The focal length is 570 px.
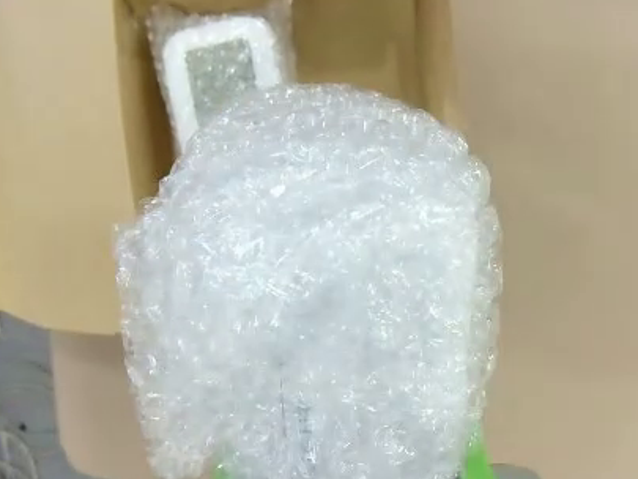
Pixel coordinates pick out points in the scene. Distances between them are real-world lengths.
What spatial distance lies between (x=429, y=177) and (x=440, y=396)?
0.044 meters

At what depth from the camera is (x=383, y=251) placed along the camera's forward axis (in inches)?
4.24

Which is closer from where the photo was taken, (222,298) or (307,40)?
(222,298)

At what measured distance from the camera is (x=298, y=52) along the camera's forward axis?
38.8 cm

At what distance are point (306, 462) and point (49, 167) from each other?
0.986ft

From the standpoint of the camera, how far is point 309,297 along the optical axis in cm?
10.9

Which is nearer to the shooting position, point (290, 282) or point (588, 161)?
point (290, 282)

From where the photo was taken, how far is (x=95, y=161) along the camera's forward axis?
0.329m

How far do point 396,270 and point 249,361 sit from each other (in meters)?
0.034

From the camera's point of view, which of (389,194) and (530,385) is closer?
(389,194)

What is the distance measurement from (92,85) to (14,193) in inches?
4.09

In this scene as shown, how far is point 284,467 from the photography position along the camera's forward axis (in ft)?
0.372

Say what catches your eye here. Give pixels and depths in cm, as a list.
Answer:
- box [44,194]: 34.9 cm

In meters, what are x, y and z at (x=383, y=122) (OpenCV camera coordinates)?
(0.014, -0.026, 0.123)

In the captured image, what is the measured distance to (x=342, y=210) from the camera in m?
0.109

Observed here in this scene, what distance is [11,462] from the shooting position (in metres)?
1.566

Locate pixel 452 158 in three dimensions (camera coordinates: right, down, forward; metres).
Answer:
(0.028, -0.017, 0.118)

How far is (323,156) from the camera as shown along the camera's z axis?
11.6cm
